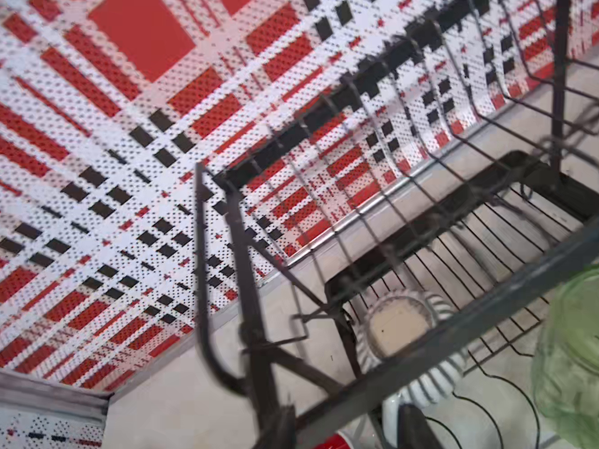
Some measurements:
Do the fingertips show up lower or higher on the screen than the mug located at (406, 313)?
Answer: In the picture, the fingertips appear lower than the mug located at (406, 313).
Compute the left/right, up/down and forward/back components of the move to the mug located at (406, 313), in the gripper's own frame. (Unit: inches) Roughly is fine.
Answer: It's 2in to the right, 3in down and 6in forward in the gripper's frame.
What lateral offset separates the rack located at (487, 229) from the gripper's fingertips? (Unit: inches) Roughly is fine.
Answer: Maybe 7in to the right.
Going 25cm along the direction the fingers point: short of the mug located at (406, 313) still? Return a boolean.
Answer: False
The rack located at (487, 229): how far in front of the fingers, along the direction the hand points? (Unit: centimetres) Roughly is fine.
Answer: Approx. 29cm.
